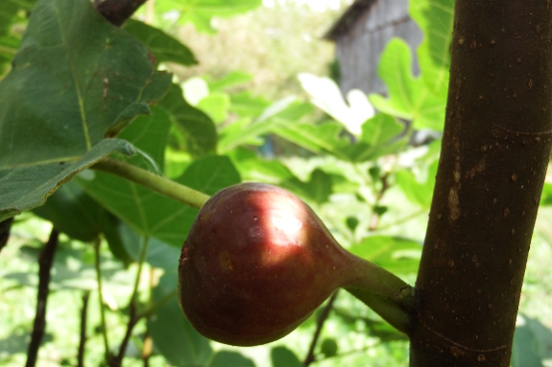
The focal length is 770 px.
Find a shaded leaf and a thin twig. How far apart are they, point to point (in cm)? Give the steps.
Shaded leaf: pixel (74, 213), depth ≈ 36.2 cm
Thin twig: pixel (102, 300), depth ≈ 36.8 cm
Gap in the image plane ≈ 4.3 cm
Depth gap = 36.8 − 36.2 = 0.6 cm
Straight-line distance = √(gap in the image plane² + depth gap²) = √(4.3² + 0.6²) = 4.3 cm
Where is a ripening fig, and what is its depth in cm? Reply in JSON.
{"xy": [259, 265], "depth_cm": 22.7}
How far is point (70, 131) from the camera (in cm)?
28.2
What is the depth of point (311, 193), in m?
0.470
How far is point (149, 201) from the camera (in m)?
0.341
